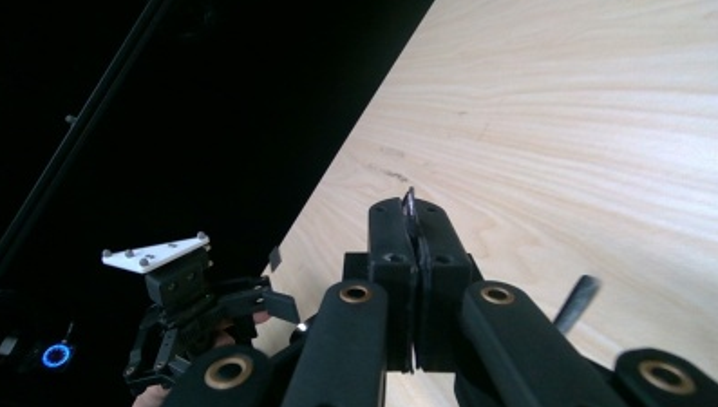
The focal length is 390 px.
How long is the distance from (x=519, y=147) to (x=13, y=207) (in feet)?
3.707

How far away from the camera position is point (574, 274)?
0.212 m

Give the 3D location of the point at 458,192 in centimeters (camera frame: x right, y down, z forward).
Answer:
(8.1, -0.9, 32.0)

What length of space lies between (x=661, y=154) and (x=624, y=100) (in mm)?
51

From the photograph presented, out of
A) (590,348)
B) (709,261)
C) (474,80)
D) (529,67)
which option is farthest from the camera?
(474,80)

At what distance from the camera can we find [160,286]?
32.3 centimetres

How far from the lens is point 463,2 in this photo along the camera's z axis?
49.2 cm

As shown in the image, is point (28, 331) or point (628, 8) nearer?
point (628, 8)

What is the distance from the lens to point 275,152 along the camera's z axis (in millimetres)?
1126

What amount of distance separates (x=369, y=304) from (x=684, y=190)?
0.652 feet

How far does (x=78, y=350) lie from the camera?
3.478 feet

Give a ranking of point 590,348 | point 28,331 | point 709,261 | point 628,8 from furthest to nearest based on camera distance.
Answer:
point 28,331, point 628,8, point 590,348, point 709,261

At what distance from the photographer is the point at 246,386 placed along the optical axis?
5.3 centimetres

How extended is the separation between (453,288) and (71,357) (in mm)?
1320

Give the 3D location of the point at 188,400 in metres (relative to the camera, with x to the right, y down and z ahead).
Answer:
(-0.022, 0.025, 0.050)

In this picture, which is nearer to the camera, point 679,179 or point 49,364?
point 679,179

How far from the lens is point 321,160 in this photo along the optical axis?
117.8cm

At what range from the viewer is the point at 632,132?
22.4 centimetres

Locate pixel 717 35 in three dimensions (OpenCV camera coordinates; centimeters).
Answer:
(19.8, -9.3, 21.3)

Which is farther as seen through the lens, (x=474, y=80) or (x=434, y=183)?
(x=474, y=80)

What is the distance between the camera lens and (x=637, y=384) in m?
0.052

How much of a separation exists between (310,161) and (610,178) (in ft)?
3.264

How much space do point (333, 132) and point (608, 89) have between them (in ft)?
3.147
